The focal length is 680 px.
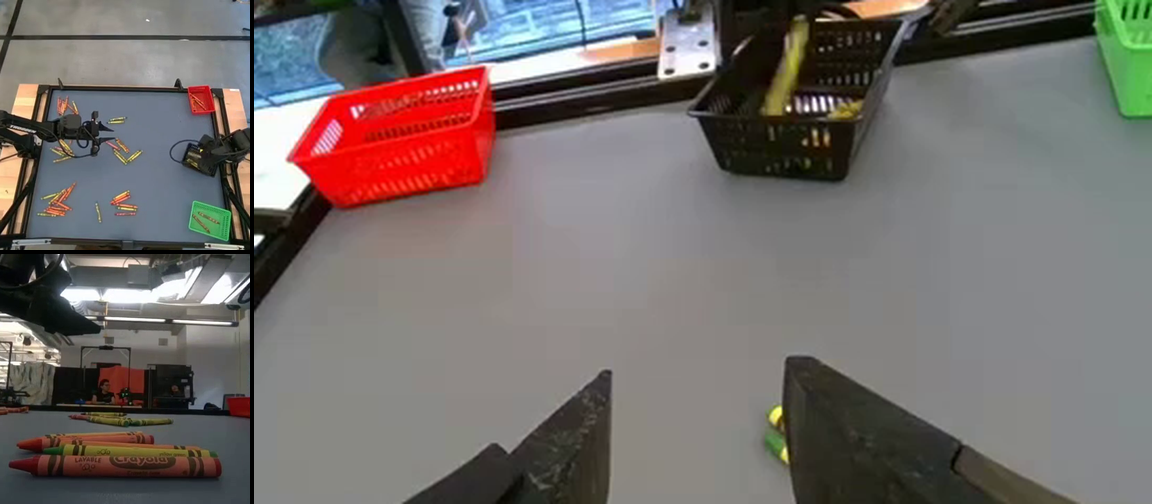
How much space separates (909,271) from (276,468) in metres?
0.342

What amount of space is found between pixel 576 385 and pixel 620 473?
0.062m

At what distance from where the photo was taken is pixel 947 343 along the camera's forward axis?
0.333 metres

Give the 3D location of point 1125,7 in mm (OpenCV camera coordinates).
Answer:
(309, -181, 547)

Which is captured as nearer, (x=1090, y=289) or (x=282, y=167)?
(x=1090, y=289)

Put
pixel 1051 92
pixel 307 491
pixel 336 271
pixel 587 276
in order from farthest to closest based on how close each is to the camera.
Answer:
pixel 1051 92 → pixel 336 271 → pixel 587 276 → pixel 307 491

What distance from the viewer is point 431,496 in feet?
0.202

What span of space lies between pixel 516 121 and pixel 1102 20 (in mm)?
457

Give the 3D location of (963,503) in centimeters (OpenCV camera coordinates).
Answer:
(2.3, 2.3, 6.4)

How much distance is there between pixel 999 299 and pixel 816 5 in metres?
0.216

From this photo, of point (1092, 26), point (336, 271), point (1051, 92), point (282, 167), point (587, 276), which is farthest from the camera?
point (282, 167)

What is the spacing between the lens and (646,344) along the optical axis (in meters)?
0.355

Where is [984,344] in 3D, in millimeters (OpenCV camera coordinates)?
(128, 43, 329)

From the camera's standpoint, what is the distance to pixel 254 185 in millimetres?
2511

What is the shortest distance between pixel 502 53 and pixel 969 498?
10.287 ft

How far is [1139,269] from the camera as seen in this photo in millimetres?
358

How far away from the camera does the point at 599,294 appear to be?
1.294 feet

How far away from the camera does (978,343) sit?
33.1cm

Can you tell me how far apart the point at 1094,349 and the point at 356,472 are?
1.129 ft

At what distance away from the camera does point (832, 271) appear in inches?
15.14

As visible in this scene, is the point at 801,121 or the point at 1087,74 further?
the point at 1087,74

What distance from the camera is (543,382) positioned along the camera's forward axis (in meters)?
0.342

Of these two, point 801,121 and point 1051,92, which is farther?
point 1051,92
